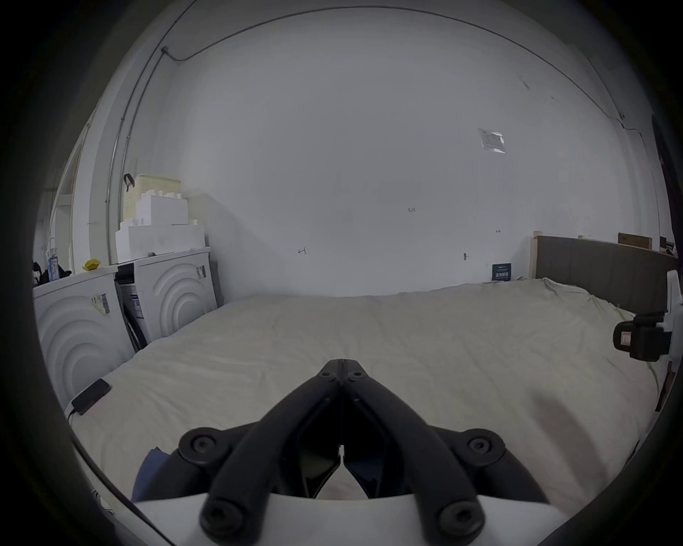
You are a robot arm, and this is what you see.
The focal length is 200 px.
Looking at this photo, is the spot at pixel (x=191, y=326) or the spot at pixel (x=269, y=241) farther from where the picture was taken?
The spot at pixel (x=269, y=241).
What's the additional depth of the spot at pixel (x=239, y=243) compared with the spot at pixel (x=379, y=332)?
0.545m.
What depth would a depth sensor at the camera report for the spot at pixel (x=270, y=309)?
0.926m.
